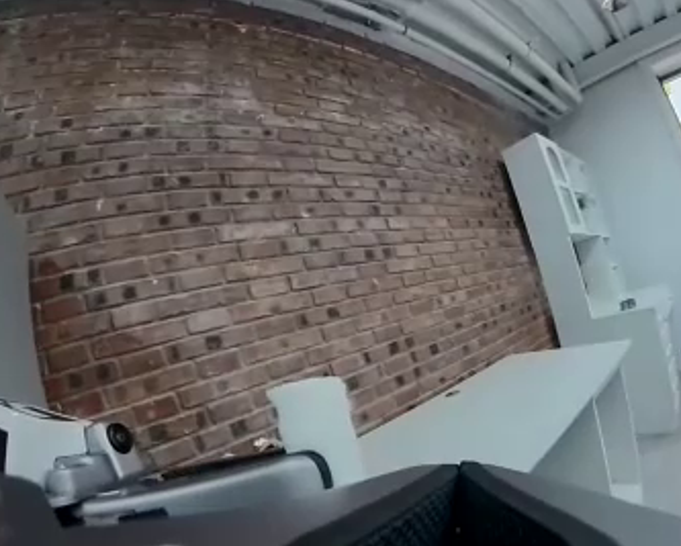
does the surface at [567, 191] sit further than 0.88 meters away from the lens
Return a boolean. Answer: true
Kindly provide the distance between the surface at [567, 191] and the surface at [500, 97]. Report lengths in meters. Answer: 1.10
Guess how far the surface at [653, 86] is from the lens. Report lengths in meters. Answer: 1.52
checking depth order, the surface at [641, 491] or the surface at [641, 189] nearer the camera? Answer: surface at [641, 491]
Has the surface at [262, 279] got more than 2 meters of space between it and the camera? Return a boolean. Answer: false
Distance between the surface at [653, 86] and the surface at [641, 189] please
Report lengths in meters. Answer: 0.95
